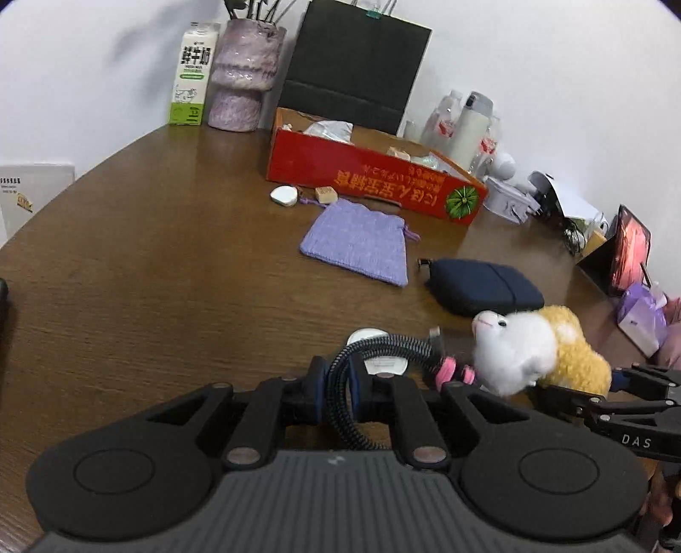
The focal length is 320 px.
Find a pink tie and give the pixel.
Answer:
(445, 371)

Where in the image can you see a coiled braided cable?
[375, 345]

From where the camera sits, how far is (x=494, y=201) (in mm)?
605

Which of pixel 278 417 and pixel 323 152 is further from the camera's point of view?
pixel 323 152

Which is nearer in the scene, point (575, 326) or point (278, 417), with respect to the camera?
point (278, 417)

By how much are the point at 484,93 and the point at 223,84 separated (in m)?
0.61

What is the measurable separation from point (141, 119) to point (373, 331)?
76.6 centimetres

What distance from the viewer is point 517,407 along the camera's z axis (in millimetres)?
74

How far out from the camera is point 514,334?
187 mm

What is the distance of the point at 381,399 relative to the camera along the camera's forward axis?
0.313ft

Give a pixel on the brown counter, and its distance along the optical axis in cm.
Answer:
(149, 277), 19.7 cm

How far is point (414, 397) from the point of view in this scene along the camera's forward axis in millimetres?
87

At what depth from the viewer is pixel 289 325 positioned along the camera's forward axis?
0.20 metres

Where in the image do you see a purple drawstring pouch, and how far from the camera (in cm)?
(357, 242), 30.1 cm

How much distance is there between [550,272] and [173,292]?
0.53 m

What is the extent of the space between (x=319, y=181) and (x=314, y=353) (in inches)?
10.47

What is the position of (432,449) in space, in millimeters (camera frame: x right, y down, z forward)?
(20, 36, 60)

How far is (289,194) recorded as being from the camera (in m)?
0.34

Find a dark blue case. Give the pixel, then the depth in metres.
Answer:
(485, 285), 0.269 metres

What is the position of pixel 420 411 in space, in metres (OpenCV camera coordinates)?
(0.022, 0.034, 0.078)

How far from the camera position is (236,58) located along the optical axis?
0.46m

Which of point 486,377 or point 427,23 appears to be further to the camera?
point 427,23

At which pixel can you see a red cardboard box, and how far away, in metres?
(370, 179), 0.399 metres
